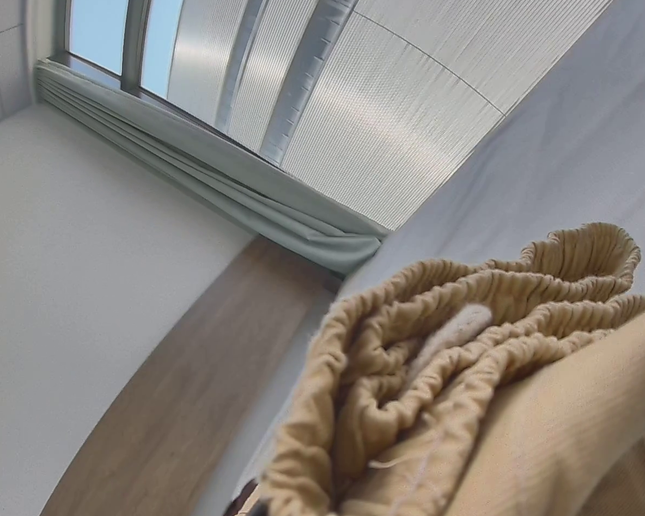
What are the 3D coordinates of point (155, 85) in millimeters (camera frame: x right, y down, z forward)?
(-880, -931, 1272)

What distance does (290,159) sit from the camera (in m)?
1.157

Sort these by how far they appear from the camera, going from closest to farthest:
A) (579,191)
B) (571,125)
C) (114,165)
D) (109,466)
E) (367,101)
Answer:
(579,191)
(571,125)
(109,466)
(367,101)
(114,165)

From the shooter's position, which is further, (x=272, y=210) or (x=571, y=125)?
(x=272, y=210)

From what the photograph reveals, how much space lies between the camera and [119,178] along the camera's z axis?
127.4 centimetres

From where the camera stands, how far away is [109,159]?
131.9 centimetres

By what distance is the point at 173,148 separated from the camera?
1205 mm

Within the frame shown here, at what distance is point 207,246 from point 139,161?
70.9 cm

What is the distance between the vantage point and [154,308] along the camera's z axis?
0.981 m

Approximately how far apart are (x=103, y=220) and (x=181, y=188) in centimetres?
42.6

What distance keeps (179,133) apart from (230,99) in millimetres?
270

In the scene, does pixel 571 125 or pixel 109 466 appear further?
pixel 109 466

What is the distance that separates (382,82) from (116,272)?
1.210 m

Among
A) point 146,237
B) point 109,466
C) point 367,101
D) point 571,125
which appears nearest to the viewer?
point 571,125

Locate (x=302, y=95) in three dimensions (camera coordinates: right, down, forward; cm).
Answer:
(-8.0, -60.9, 99.5)

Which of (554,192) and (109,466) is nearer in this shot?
(554,192)

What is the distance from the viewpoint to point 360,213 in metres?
1.161

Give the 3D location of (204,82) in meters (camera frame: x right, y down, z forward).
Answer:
(-0.529, -0.793, 1.129)

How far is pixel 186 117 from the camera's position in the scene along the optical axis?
1.241 m

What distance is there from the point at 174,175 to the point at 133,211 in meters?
0.255

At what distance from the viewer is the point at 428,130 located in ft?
2.939

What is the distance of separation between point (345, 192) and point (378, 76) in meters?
0.453

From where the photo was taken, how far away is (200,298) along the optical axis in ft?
3.435
